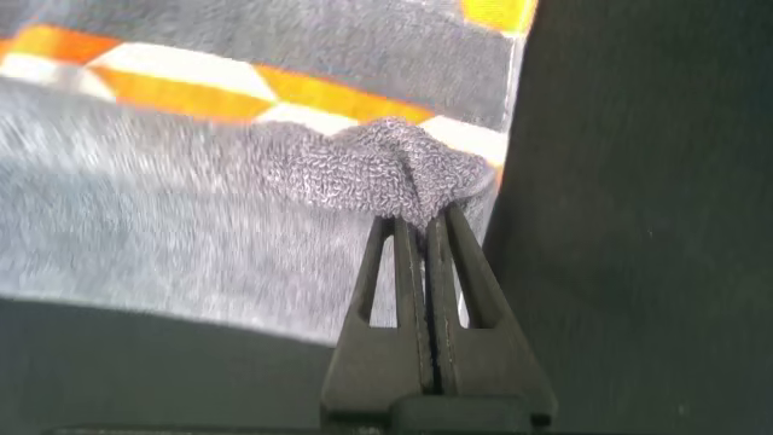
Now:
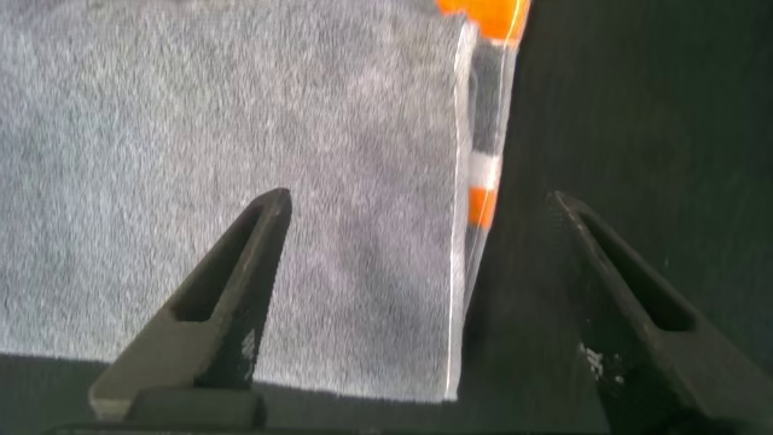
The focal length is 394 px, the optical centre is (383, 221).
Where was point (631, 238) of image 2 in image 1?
[620, 217]
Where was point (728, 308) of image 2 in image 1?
[705, 282]
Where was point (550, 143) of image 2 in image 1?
[550, 130]
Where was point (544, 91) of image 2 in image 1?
[546, 84]
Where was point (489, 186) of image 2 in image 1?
[496, 167]
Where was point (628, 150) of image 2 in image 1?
[620, 139]
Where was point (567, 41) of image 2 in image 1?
[568, 41]
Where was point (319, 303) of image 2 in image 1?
[342, 267]
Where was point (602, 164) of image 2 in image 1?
[596, 151]
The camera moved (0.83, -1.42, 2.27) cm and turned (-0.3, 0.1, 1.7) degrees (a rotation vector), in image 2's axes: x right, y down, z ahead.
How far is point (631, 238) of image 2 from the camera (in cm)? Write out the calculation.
Same point in image 1: (620, 217)
Lens distortion: small
Corrected for the turn = (620, 217) rotated by (0.3, -0.1, -1.7) degrees = (619, 208)
Disparity in y = 208 - 238 = -30 px
Pixels from centre = 208 - 221 = -13 px
Depth = (focal length * move down - pixels from centre * move ahead) / disparity = (394 * (-1.42) - (-13) * 2.27) / (-30) = (-559.48 - (-29.51)) / (-30) = -529.97 / (-30) = 17.7 cm
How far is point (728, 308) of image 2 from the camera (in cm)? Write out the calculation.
Same point in image 1: (705, 282)
Lens distortion: small
Corrected for the turn = (705, 282) rotated by (0.3, -0.1, -1.7) degrees = (705, 270)
Disparity in y = 270 - 308 = -38 px
Pixels from centre = 270 - 221 = 49 px
Depth = (focal length * move down - pixels from centre * move ahead) / disparity = (394 * (-1.42) - 49 * 2.27) / (-38) = (-559.48 - 111.23) / (-38) = -670.71 / (-38) = 17.7 cm
